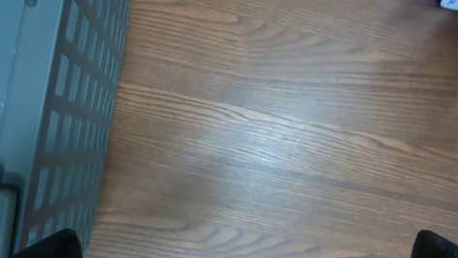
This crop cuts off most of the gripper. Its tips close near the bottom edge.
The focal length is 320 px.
| the grey plastic basket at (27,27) left/right of gripper | left |
| fingers-to-grey plastic basket vertical offset, gripper frame | 5.0cm up |
| jaw tips to the grey plastic basket forward along the approach axis | 10.9cm |
